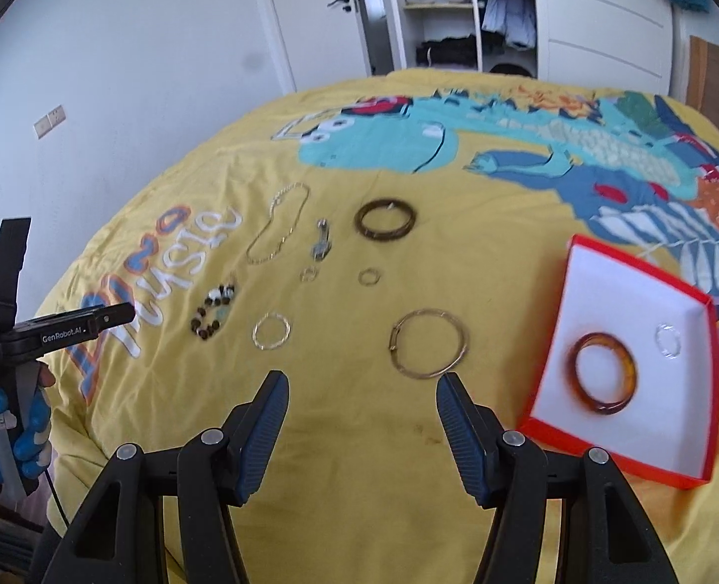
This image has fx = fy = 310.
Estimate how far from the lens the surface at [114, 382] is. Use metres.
Roughly 0.272 m
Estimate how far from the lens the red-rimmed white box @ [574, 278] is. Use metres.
Roughly 0.262 m
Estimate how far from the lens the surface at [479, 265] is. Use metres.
Roughly 0.300 m
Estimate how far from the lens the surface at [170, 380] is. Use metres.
Roughly 0.265 m
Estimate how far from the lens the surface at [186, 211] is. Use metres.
Roughly 0.507 m
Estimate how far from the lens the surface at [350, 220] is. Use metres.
Roughly 0.389 m
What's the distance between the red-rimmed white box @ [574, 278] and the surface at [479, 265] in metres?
Roughly 0.106 m
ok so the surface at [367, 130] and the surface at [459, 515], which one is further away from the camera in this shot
The surface at [367, 130]
